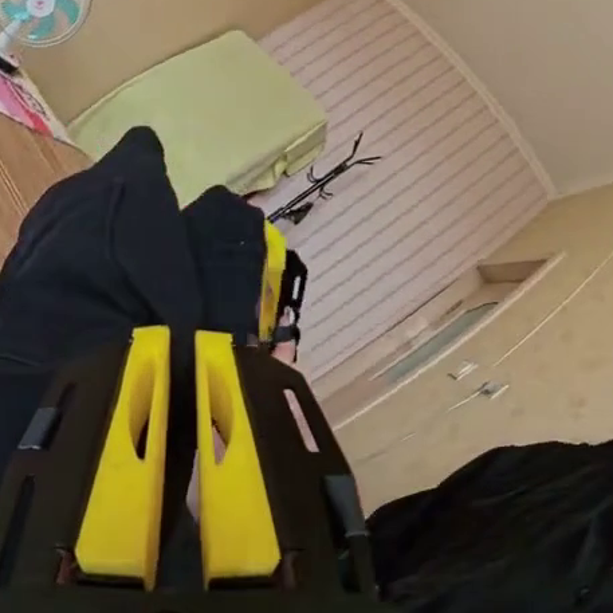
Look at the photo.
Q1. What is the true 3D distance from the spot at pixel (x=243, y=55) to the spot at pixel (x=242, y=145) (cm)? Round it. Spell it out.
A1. seventy-five centimetres

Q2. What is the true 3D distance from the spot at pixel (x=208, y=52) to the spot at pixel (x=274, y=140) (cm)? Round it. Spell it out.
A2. eighty-two centimetres

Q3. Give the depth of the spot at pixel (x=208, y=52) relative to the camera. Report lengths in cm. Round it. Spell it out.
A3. two hundred thirty-one centimetres

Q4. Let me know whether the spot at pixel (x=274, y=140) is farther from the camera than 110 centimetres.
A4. yes

